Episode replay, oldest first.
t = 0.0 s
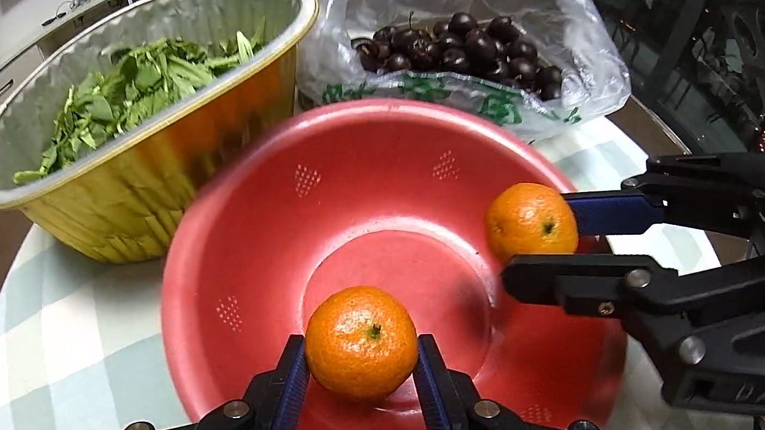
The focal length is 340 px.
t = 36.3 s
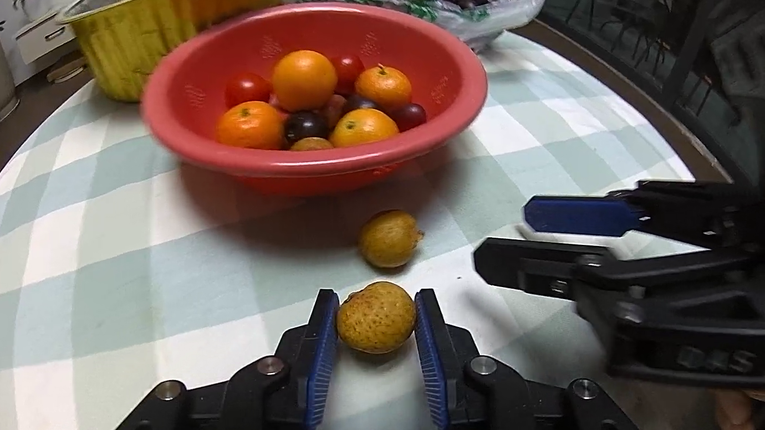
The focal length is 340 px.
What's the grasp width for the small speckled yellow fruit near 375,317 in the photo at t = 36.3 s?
about 2.8 centimeters
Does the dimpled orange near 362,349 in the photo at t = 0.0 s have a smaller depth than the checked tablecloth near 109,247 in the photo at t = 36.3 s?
yes
